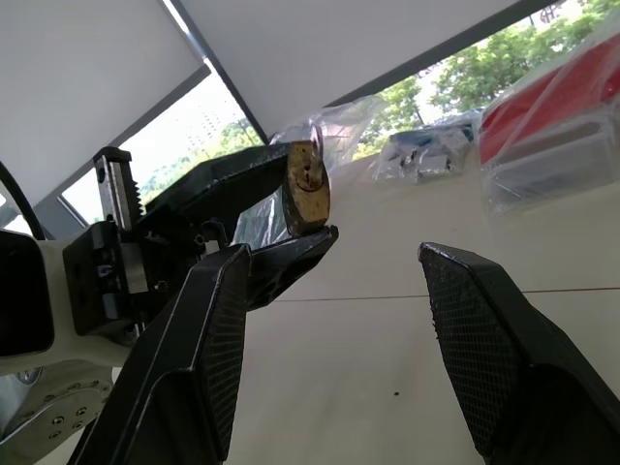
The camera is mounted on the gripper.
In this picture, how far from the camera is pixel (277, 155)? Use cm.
12.9cm
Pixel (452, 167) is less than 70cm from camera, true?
yep
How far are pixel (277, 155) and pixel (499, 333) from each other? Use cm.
8.8cm
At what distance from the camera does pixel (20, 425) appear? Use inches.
7.2in
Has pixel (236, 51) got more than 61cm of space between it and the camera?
yep
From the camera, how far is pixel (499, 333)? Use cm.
6.4cm
